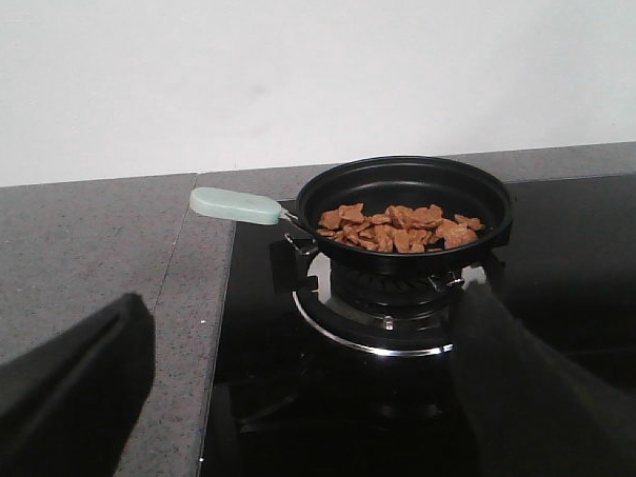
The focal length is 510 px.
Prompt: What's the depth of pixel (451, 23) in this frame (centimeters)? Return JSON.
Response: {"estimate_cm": 59.9}

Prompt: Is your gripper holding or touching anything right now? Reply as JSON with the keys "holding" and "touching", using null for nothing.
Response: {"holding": null, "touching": null}

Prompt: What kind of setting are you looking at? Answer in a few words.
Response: a kitchen countertop with a cooktop

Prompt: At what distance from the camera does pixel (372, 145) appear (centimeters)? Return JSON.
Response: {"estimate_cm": 68.3}

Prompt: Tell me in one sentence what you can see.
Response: A black pan with a pale green handle holds reddish-brown pieces and sits on a burner of a glossy black hob, with a speckled grey countertop beside it and a plain pale wall behind.

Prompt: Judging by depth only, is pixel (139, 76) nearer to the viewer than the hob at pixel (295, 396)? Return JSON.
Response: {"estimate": false}

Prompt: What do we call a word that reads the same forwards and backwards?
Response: A word that reads the same in both directions is called a palindrome.

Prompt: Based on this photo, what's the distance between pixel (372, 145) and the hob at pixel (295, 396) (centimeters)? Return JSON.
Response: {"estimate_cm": 41.0}

